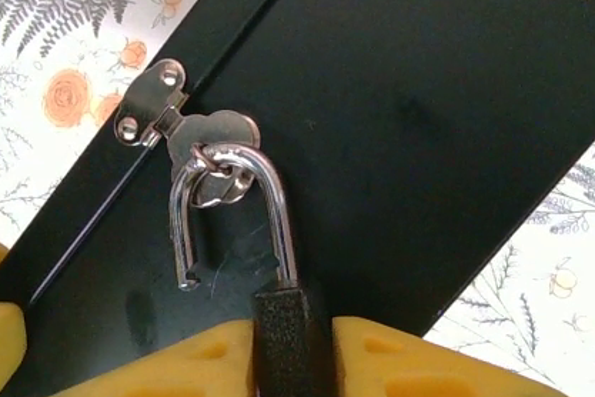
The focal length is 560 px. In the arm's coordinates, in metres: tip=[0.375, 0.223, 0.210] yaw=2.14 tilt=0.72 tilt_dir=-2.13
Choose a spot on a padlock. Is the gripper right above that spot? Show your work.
Padlock: pixel (287, 322)
Where the gripper would land: (295, 344)
Gap right in the picture ~ 0.002 m
Gap up in the picture ~ 0.006 m
Picture right, in the arm's axes = (cos(yaw), sin(yaw)) = (cos(2.14), sin(2.14)) = (-0.539, 0.842)
Picture up, in the arm's axes = (-sin(yaw), cos(yaw)) = (-0.842, -0.539)
Move = gap right * picture right + gap up * picture up = 0.002 * (-0.539, 0.842) + 0.006 * (-0.842, -0.539) = (-0.006, -0.002) m
Target = tip + move = (0.375, 0.223) + (-0.006, -0.002) = (0.369, 0.221) m
Distance to move = sqrt((-0.006)**2 + (-0.002)**2) = 0.006 m
Lined up (within 0.02 m)? 0.006 < 0.02, so yes
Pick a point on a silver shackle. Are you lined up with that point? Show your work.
Silver shackle: pixel (278, 214)
Where the gripper would land: (295, 344)
Gap right in the picture ~ -0.004 m
Gap up in the picture ~ 0.022 m
Picture right, in the arm's axes = (cos(yaw), sin(yaw)) = (cos(2.14), sin(2.14)) = (-0.539, 0.842)
Picture up, in the arm's axes = (-sin(yaw), cos(yaw)) = (-0.842, -0.539)
Move = gap right * picture right + gap up * picture up = -0.004 * (-0.539, 0.842) + 0.022 * (-0.842, -0.539) = (-0.016, -0.015) m
Target = tip + move = (0.375, 0.223) + (-0.016, -0.015) = (0.359, 0.208) m
Distance to move = sqrt((-0.016)**2 + (-0.015)**2) = 0.022 m
Lined up (within 0.02 m)? 0.022 >= 0.02, so no
